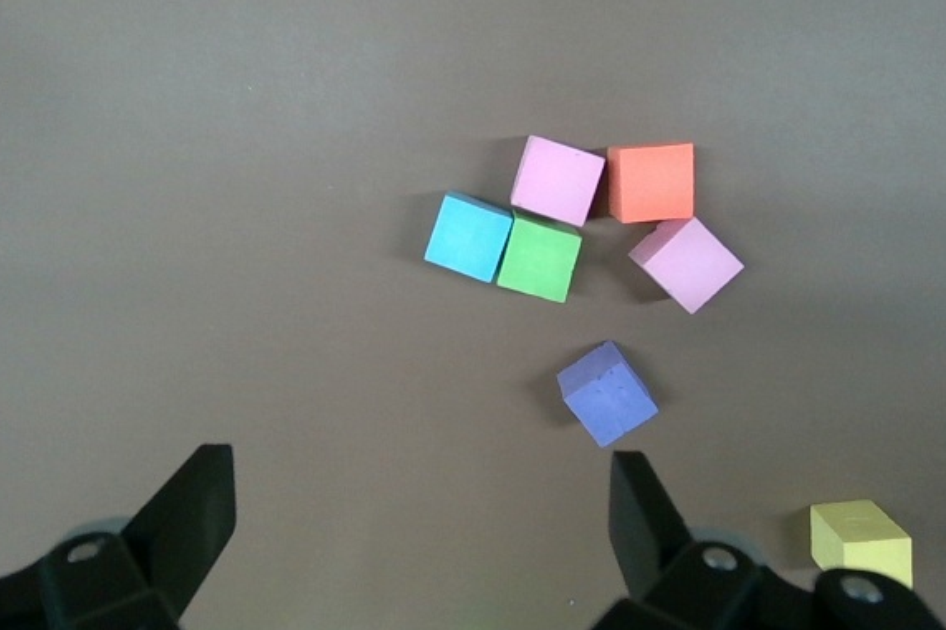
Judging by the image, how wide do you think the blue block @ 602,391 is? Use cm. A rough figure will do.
6
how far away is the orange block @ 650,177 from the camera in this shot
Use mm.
530
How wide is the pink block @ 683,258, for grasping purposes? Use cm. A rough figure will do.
7
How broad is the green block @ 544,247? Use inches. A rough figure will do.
2
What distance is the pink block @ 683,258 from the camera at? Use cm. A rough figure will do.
54
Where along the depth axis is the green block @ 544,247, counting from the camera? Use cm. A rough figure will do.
54
